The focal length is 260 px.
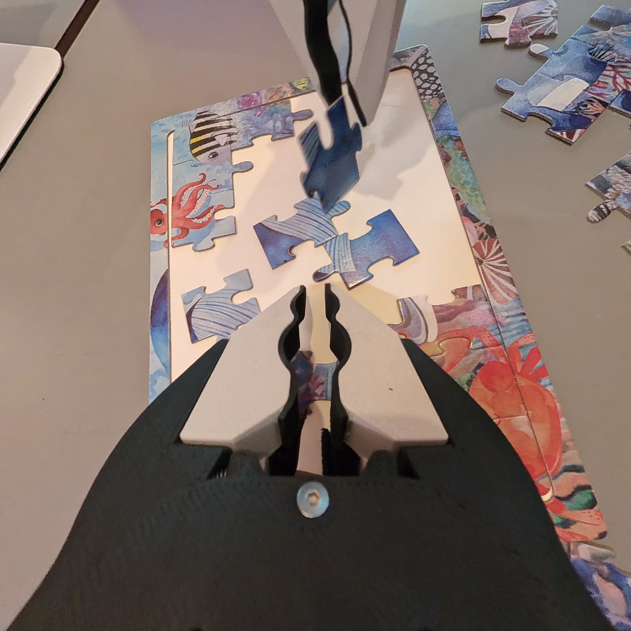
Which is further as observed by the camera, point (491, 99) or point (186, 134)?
point (186, 134)

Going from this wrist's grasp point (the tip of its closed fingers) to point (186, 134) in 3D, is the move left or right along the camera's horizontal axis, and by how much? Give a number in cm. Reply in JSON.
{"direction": "left", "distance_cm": 10.0}

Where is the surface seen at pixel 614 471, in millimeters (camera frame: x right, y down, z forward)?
(133, 69, 118)

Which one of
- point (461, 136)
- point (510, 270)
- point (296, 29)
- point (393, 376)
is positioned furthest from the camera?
point (461, 136)

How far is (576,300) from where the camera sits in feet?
0.448

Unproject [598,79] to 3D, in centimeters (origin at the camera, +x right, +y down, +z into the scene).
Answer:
(17.4, -14.5, 16.3)

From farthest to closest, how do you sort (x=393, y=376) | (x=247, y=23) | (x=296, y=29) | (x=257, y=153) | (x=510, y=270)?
(x=247, y=23)
(x=257, y=153)
(x=510, y=270)
(x=296, y=29)
(x=393, y=376)

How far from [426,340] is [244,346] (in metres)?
0.099

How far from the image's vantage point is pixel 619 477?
0.385 feet

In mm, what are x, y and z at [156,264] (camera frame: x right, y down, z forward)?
(-109, -35, 182)

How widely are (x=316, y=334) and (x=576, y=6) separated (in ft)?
0.924

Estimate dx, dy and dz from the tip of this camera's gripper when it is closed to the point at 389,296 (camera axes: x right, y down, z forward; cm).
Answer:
(4.3, 0.4, 0.1)

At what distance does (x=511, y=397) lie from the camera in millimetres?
131

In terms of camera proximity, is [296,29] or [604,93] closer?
[296,29]

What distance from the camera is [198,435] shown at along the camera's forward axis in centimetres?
6.4

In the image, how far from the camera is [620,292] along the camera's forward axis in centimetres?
13.4

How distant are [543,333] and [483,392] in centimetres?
4.4

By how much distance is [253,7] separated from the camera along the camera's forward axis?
228 millimetres

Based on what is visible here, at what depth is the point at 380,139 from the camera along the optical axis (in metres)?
0.178

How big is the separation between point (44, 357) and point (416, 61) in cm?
32.8

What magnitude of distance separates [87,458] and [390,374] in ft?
0.612

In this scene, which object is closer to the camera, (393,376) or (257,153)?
(393,376)

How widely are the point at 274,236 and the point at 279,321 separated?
0.288 ft

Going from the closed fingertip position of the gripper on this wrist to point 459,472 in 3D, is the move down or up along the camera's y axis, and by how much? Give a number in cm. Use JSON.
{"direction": "down", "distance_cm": 4.9}

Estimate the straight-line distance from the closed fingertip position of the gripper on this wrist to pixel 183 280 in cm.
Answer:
9.1

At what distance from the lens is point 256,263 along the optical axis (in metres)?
0.171

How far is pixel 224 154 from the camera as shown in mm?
194
